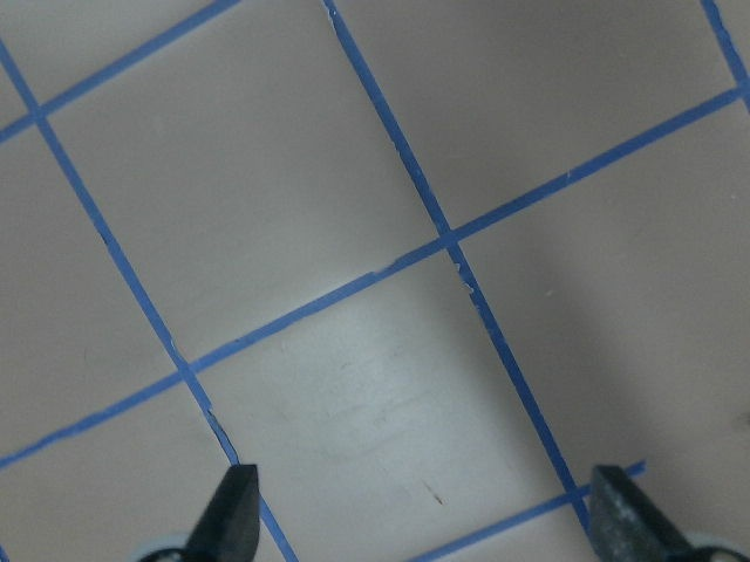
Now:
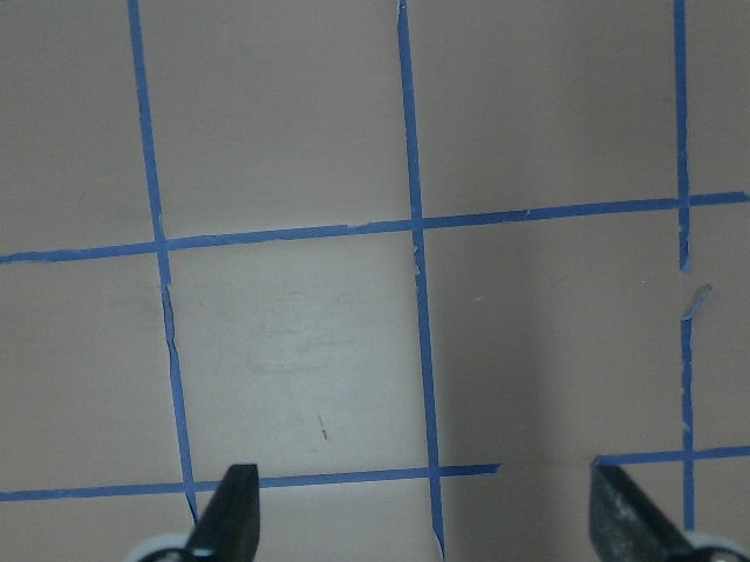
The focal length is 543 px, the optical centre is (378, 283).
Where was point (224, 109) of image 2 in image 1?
[190, 202]
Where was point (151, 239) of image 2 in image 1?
[173, 369]
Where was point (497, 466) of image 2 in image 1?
[643, 463]
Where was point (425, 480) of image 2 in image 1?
[568, 507]
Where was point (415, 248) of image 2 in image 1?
[457, 266]
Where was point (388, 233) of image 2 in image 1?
[420, 261]
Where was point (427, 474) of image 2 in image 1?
[567, 500]
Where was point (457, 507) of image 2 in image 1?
hidden
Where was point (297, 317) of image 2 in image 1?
[359, 390]
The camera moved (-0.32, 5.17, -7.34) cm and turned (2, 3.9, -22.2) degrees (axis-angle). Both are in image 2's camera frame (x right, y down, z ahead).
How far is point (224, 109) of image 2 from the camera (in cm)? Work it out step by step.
Same point in image 1: (190, 202)
Lens distortion: small
With the camera's turn undone = (190, 202) rotated by (-2, -3.9, 22.2) degrees = (192, 146)
Parallax in y = 146 − 109 = 37 px
Pixels from centre = 146 − 283 = -137 px
Depth = (focal length × move down − pixels from centre × move ahead) ÷ parallax = (543 × 5.17 − (-137) × (-7.34)) ÷ 37 = (2807.31 − 1005.58) ÷ 37 = 1801.73 ÷ 37 = 48.7 cm
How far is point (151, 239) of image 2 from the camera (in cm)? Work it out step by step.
Same point in image 1: (173, 369)
Lens distortion: small
With the camera's turn undone = (173, 369) rotated by (-2, -3.9, 22.2) degrees = (108, 297)
Parallax in y = 297 − 239 = 58 px
Pixels from centre = 297 − 283 = 14 px
Depth = (focal length × move down − pixels from centre × move ahead) ÷ parallax = (543 × 5.17 − 14 × (-7.34)) ÷ 58 = (2807.31 − (-102.76)) ÷ 58 = 2910.07 ÷ 58 = 50.2 cm
